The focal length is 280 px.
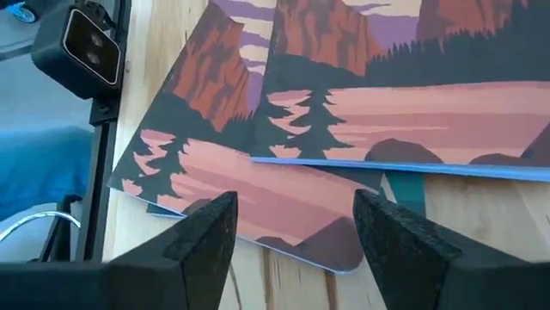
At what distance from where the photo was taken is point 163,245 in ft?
0.21

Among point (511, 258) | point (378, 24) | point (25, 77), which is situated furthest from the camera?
point (25, 77)

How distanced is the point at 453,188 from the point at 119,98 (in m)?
0.24

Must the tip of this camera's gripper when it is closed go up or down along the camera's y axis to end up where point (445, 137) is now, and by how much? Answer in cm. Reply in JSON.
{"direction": "up", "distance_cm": 2.8}

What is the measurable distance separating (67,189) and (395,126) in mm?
681

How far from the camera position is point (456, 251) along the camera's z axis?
6.0cm

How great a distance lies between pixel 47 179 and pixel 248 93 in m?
0.60

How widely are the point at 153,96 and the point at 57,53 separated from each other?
0.06m

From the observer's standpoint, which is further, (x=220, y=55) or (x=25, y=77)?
(x=25, y=77)

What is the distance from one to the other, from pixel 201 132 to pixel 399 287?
14.2 cm

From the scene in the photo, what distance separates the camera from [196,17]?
0.804 ft

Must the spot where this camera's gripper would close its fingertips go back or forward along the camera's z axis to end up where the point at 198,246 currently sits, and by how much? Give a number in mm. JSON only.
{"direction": "back", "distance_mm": 45}

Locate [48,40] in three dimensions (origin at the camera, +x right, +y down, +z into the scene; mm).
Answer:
(-149, -76, 183)

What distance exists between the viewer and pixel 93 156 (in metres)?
0.21

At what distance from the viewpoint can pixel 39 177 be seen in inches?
22.13

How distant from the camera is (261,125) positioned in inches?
6.60

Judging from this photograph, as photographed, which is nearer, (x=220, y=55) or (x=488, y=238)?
(x=488, y=238)

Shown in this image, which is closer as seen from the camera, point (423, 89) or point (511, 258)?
point (511, 258)

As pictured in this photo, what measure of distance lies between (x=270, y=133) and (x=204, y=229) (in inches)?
3.91

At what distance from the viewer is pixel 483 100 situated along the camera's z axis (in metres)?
0.14

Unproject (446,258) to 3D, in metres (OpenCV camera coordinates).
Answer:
(0.036, 0.022, 0.058)

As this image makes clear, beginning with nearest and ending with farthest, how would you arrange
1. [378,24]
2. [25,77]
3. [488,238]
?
[488,238] < [378,24] < [25,77]

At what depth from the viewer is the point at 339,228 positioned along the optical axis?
0.458ft

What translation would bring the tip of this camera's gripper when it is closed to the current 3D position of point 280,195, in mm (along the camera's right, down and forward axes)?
(-7, 4, 44)

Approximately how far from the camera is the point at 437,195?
146 mm

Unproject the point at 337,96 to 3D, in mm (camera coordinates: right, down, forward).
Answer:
(37, -35, 166)

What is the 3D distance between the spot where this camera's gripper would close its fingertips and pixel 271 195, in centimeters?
4.7
